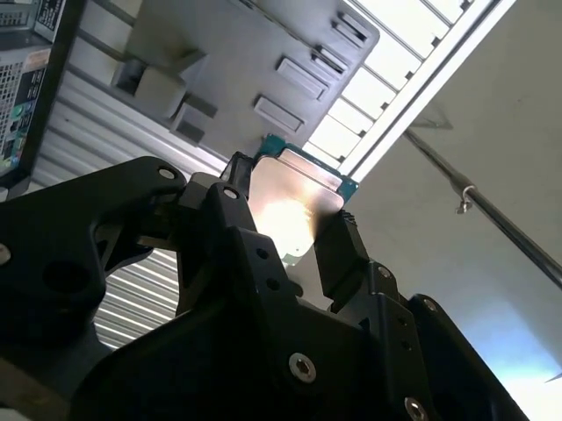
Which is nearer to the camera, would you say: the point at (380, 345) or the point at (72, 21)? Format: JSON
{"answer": "point at (380, 345)"}
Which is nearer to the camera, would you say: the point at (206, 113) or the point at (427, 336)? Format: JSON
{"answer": "point at (427, 336)"}
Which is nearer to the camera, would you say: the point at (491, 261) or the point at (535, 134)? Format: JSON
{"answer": "point at (535, 134)"}
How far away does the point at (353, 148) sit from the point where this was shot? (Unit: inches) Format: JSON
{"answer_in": 16.8}
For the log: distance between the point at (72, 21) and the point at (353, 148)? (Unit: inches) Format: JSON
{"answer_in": 12.8}
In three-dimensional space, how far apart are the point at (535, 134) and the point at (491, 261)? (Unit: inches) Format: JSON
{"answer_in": 24.3}
